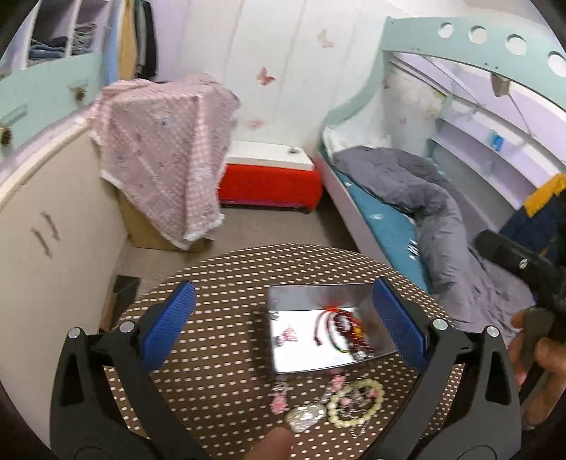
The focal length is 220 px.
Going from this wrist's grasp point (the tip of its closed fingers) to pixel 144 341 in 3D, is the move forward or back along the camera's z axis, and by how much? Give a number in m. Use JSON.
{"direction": "back", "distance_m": 0.074}

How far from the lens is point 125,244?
95.8 cm

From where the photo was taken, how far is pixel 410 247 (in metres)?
0.879

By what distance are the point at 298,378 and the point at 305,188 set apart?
1.310 m

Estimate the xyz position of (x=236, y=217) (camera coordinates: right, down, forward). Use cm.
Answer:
(-31.2, -0.7, 141.9)

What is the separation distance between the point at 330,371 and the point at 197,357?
0.464 ft

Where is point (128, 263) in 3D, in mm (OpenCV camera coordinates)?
(-844, 244, 947)

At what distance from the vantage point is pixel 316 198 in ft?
4.990

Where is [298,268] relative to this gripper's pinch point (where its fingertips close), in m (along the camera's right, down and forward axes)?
(0.021, 0.039, 0.188)

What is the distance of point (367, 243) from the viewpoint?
38.40 inches

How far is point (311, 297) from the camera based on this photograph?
240mm

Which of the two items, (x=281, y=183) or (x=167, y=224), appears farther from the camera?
(x=281, y=183)

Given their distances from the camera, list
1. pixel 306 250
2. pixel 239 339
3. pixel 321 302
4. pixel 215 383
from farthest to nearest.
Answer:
1. pixel 306 250
2. pixel 321 302
3. pixel 239 339
4. pixel 215 383

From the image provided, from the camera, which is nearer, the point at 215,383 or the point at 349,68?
the point at 215,383

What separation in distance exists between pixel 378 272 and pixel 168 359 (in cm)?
33.6

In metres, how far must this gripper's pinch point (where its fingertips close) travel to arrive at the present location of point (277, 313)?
0.148

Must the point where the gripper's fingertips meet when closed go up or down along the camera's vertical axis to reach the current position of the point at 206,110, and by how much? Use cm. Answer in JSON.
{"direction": "up", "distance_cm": 44.6}

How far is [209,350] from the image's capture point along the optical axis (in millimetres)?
200

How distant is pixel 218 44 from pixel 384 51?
1158mm

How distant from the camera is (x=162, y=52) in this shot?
879 mm

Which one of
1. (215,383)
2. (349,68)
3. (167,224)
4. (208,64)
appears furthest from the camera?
(349,68)

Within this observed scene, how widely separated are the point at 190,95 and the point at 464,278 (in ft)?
3.922

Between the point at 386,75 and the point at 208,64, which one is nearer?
the point at 208,64

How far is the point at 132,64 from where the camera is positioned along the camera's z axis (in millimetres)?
651

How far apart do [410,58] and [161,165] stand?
5.971 feet

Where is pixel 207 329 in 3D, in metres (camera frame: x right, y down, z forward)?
(-0.089, 0.128, 0.219)

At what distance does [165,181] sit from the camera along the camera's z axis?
2.596 ft
